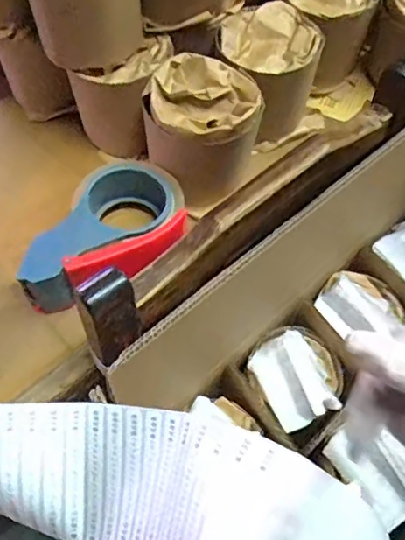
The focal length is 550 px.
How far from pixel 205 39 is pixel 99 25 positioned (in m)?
0.129

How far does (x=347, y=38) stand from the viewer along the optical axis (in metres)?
0.605

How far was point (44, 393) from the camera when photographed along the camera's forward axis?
0.456 m

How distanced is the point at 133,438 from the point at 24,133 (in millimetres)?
395

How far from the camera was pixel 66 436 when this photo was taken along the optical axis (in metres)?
0.333

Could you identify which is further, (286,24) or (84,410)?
(286,24)

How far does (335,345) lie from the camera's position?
1.942 feet

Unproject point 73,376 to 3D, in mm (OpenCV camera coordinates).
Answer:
(-110, 90, 464)

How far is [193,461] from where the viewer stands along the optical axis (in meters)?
0.286

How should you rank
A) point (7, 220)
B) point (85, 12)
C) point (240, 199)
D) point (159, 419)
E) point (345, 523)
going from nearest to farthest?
point (345, 523), point (159, 419), point (240, 199), point (85, 12), point (7, 220)

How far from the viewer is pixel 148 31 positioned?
1.729ft

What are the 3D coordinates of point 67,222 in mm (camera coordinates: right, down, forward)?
(-116, -41, 463)

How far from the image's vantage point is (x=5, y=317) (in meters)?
0.476

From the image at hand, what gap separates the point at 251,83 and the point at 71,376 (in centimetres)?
30.2

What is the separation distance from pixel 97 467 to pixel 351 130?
1.074 feet

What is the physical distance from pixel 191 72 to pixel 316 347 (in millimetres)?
313

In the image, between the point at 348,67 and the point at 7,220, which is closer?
the point at 7,220

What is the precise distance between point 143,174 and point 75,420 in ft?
0.799

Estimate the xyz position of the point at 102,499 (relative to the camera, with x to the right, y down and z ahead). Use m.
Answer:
(-0.059, 0.136, 0.328)

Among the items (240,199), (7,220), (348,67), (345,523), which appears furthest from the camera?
(348,67)

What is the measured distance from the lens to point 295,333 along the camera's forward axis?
0.597m

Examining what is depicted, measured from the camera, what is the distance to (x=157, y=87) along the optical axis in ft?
1.532

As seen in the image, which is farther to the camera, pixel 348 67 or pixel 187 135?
pixel 348 67
